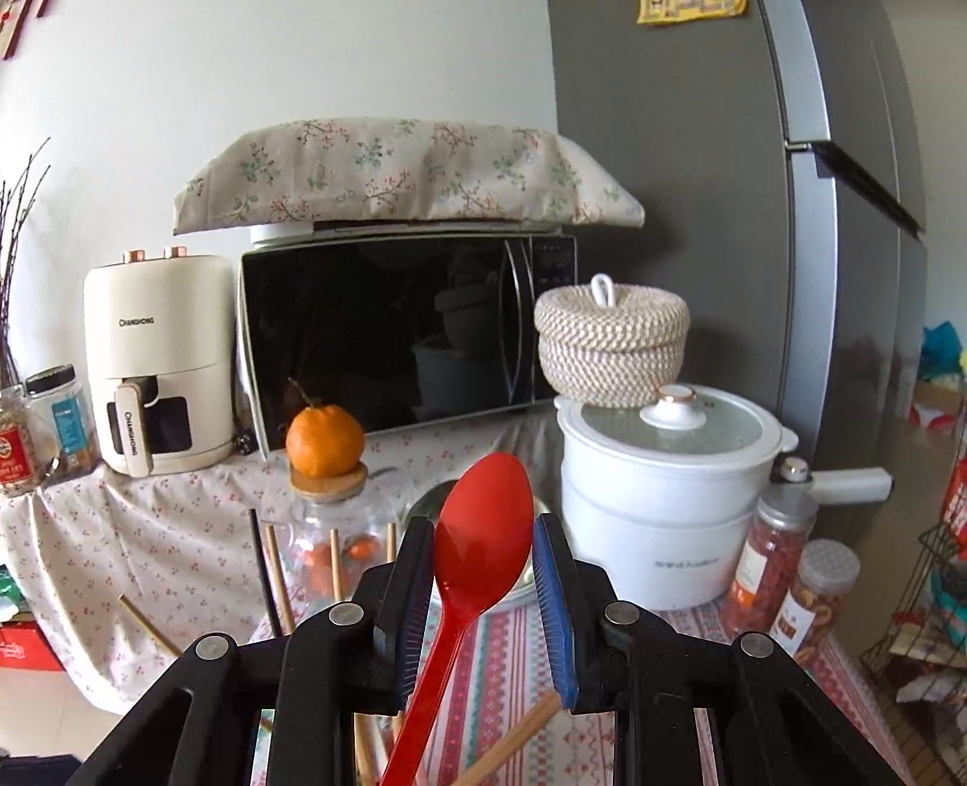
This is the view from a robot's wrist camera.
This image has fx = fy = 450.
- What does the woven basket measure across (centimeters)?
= 15.9
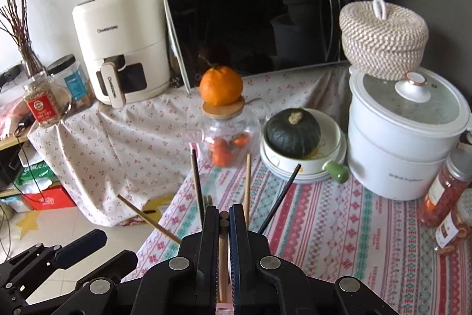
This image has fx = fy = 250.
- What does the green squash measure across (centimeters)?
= 9.8
